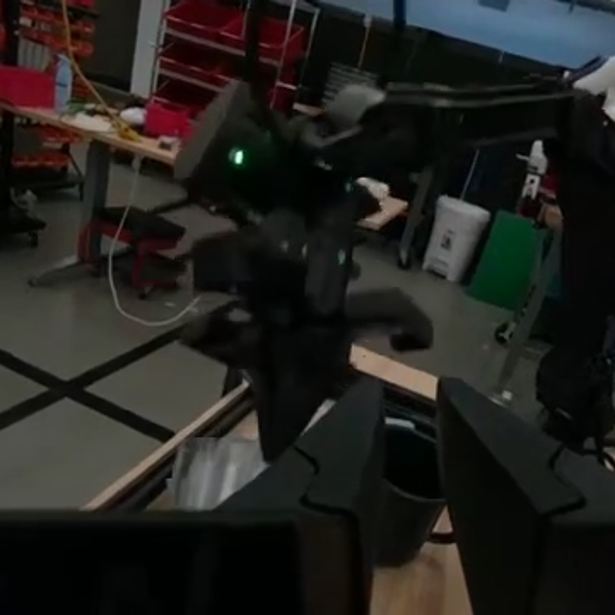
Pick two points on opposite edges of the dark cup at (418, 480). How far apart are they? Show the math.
Actual span ≈ 11.5 cm
Edges: (414, 557), (422, 431)
Span in pixels = √((422 − 414)² + (557 − 431)²) = 126 px
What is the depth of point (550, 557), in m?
0.058
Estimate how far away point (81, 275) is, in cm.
289.1
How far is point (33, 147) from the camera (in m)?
3.077
